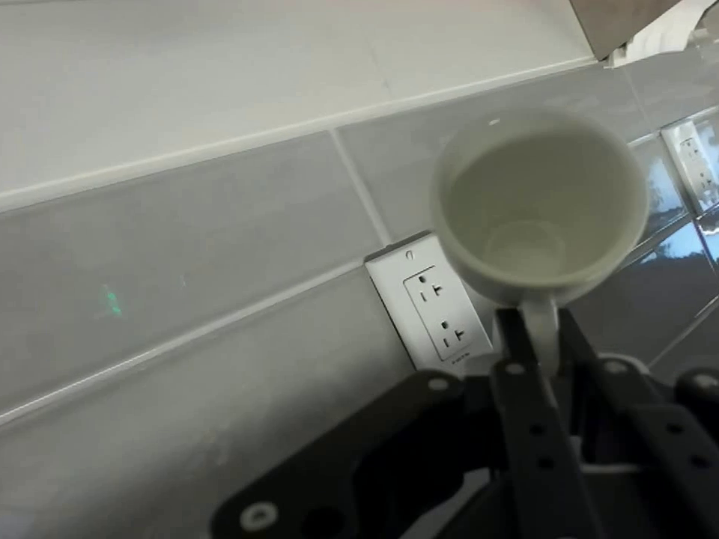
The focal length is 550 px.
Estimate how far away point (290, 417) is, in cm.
36.8
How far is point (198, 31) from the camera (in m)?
0.377
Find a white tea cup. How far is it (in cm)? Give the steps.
Position in the image: (531, 287)
Endpoints: (432, 215), (648, 197)
Apparent size = sqrt((648 - 432)**2 + (215 - 197)**2) = 217 px
Physical size ~ 6.2 cm
Distance = focal length * physical size / apparent size = 550 * 6.2 / 217 = 15.7 cm
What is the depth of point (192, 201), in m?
0.368
